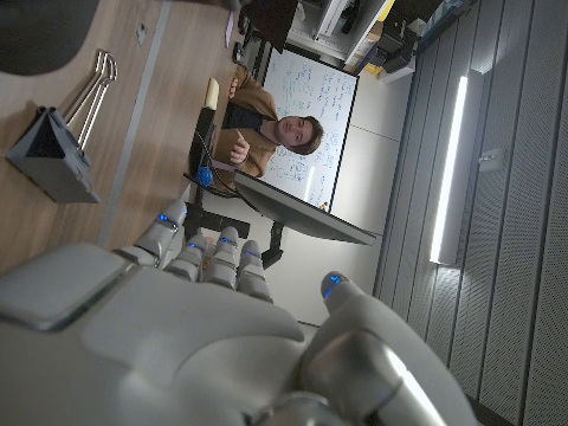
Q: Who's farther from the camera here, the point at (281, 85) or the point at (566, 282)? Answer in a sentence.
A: Looking at the point at (281, 85) and the point at (566, 282), the one further back is the point at (281, 85).
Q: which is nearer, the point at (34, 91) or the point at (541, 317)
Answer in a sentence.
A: Of the point at (34, 91) and the point at (541, 317), the camera is closer to the point at (34, 91).
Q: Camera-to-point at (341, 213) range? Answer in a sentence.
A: The range from the camera to the point at (341, 213) is 237 centimeters.
